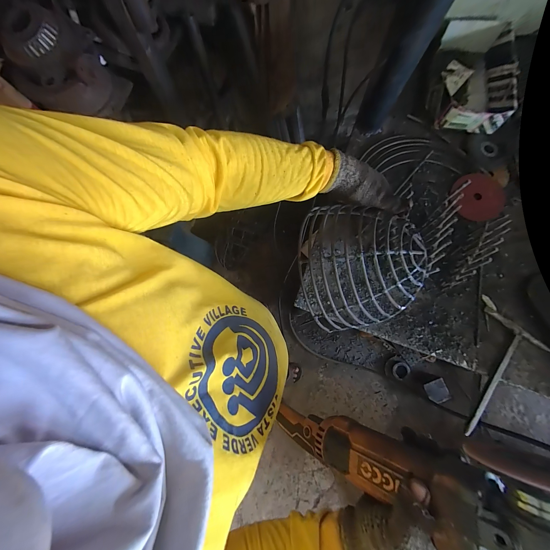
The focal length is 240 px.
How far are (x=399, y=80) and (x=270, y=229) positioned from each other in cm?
94.1

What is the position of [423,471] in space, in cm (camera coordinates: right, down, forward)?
(14.0, 18.5, 23.1)

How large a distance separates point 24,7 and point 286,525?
3.615 ft

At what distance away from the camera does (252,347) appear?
12.63 inches

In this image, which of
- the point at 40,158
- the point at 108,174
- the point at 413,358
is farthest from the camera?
the point at 413,358

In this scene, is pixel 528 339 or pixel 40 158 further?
pixel 528 339

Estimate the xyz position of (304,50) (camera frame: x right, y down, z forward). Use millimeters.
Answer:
(108, -820, 891)

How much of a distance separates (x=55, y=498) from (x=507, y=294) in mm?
656

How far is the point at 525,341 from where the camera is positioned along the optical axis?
44.4 cm

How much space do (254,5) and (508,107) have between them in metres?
0.69

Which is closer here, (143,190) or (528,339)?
(143,190)

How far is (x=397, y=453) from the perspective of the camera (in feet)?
0.86

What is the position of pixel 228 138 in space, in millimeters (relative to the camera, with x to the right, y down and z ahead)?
(-57, -170, 304)

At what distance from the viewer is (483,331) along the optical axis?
0.46 metres

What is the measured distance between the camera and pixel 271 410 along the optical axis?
1.075 ft

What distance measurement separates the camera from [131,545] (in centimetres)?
11.8

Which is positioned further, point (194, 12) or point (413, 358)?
point (413, 358)

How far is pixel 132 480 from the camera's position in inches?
5.41

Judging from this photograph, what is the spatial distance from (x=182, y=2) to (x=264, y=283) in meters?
1.10

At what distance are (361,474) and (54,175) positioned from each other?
0.39 m

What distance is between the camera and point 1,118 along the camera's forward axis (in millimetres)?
150

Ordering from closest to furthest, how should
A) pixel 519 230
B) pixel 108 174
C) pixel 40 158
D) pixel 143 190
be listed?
1. pixel 40 158
2. pixel 108 174
3. pixel 143 190
4. pixel 519 230

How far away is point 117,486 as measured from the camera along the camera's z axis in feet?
0.44
